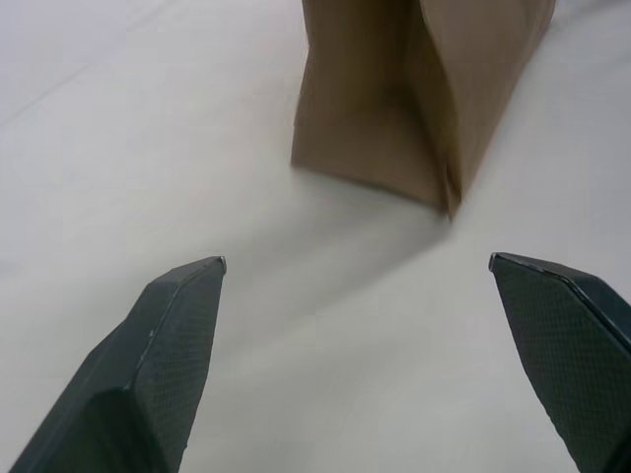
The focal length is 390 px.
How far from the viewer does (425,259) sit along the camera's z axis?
0.595 feet

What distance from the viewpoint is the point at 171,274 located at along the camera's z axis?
0.265 feet

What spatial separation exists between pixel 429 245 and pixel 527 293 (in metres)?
0.102

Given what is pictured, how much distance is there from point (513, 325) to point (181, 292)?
0.076 meters

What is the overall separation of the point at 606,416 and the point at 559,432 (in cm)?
1.5

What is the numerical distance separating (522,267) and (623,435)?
37 mm

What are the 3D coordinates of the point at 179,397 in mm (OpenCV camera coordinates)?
(-24, 28, 68)

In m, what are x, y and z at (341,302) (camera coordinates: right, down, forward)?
(0.012, 0.027, 0.171)

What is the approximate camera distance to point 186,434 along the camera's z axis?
0.071 metres

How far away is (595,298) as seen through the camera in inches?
2.65

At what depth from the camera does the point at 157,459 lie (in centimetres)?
6.1

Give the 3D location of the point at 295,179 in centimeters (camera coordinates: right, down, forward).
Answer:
(-1.1, -3.4, 21.8)

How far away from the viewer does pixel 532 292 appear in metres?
0.083

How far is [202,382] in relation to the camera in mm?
80

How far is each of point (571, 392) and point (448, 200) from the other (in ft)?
0.418

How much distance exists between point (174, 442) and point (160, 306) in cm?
2.3

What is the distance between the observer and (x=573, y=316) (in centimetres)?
7.0

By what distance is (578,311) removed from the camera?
0.224ft
